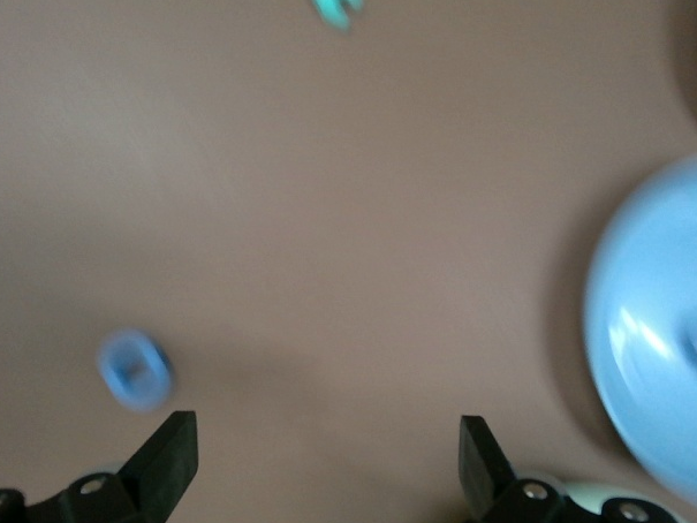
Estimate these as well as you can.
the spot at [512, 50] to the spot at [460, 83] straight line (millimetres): 40
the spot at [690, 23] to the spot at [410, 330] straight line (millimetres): 264
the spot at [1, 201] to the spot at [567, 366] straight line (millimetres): 340
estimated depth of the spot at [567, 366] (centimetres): 26.8
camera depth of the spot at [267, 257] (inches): 10.1
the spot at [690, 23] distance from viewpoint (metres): 0.280
